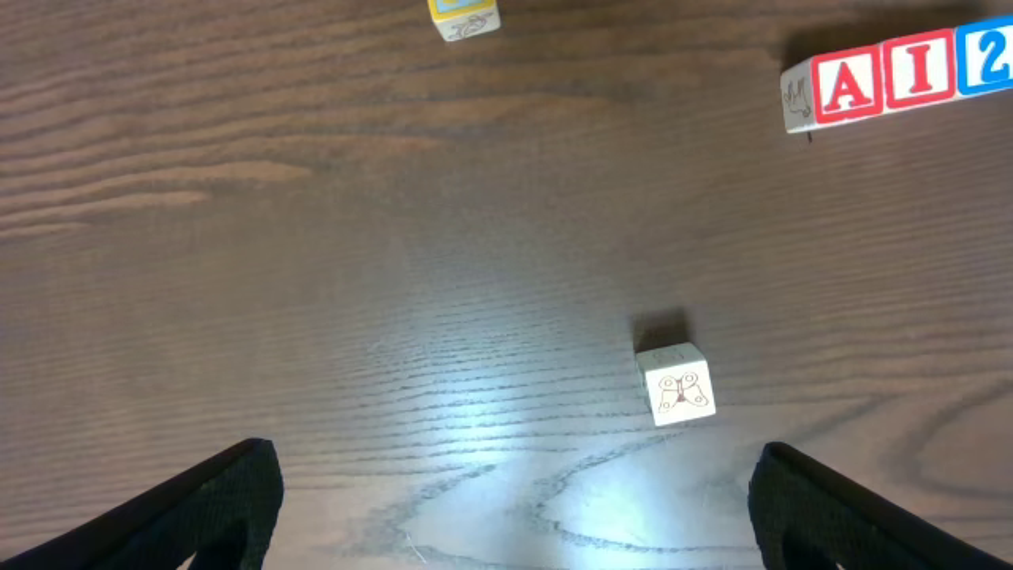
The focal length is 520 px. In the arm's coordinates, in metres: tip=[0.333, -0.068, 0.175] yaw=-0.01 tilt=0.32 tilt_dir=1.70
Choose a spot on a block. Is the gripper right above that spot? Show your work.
Block: pixel (673, 364)
Spot straight below the gripper: (524, 301)
Error right in the image ≈ 0.072 m
Error up in the image ≈ -0.023 m
Image right, in the arm's axes = (cos(yaw), sin(yaw)) = (cos(-0.01), sin(-0.01)) = (1.000, -0.010)
Image up, in the arm's axes = (-sin(yaw), cos(yaw)) = (0.010, 1.000)
Move = error right × image right + error up × image up = 0.072 × (1.000, -0.010) + (-0.023) × (0.010, 1.000) = (0.072, -0.024) m
Target = tip + move = (0.333, -0.068) + (0.072, -0.024) = (0.405, -0.092) m
Length of the move = √(0.072² + (-0.024)²) = 0.076 m
Lined up (within 0.02 m)? 0.076 ≥ 0.02, so no
